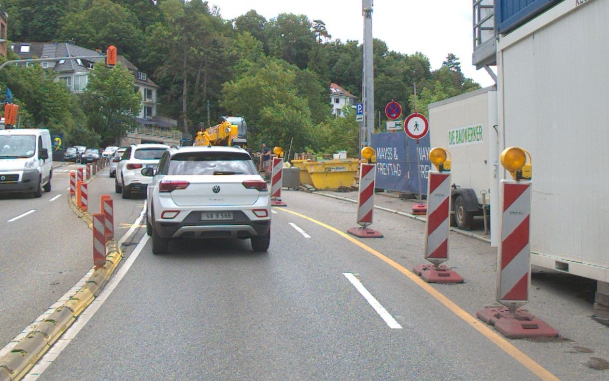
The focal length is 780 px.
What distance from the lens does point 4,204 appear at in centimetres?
2275

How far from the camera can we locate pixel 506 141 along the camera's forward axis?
1018 cm

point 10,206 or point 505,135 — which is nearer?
point 505,135

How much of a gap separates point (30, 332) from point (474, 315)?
4.01 meters

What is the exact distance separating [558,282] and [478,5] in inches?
163

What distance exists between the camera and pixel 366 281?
30.7ft

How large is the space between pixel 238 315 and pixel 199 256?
4088 millimetres

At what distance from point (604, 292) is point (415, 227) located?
334 inches

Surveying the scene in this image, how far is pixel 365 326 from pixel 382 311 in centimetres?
64

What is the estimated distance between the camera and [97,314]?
740cm

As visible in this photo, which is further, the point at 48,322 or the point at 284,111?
the point at 284,111

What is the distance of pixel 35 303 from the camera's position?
8002 mm

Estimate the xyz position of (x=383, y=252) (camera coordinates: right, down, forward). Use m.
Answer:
(1.19, 0.89, 11.89)

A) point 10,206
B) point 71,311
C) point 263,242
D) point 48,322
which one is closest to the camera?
point 48,322

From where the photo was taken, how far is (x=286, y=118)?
230 ft

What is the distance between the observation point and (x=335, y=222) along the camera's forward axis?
16543 millimetres

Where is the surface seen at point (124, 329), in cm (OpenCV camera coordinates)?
(-156, 114, 680)

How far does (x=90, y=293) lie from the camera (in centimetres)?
807

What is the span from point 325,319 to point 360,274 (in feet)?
8.37

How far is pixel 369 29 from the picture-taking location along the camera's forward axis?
33.4m

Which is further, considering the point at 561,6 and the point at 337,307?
the point at 561,6

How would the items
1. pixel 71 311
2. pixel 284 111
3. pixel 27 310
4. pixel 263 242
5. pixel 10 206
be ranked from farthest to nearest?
pixel 284 111 → pixel 10 206 → pixel 263 242 → pixel 27 310 → pixel 71 311

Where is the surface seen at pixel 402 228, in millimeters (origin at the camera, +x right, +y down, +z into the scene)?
(1936, 720, 15467)
